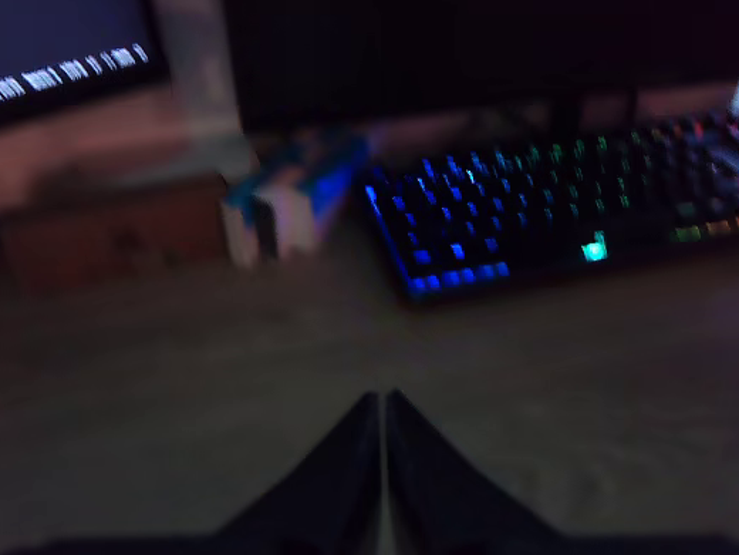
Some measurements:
Query: What's the range from the camera to the small box at 296,201, in cm?
Result: 44.5
Query: What's the range from the camera to the wood-grain table at 111,394, in cm?
Result: 37.3
Query: What's the range from the camera to the surface at 502,3, in cm?
Result: 39.6
Query: What's the range from the camera to the surface at 519,433, in cm?
Result: 35.1
Query: What's the range from the camera to the surface at 127,194, in cm?
Result: 44.4
Query: What's the range from the camera to the surface at 458,370, in cm?
Result: 38.5
Query: Depth of the surface at 139,289 from the viewer, in cm?
Result: 44.8
